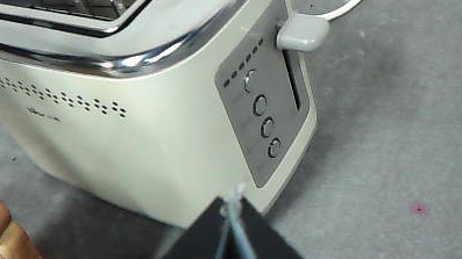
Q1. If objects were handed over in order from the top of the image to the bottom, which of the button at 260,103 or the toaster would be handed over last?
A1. The button

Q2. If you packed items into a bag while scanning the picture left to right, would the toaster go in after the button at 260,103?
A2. No

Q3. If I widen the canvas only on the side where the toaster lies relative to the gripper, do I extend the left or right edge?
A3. Left

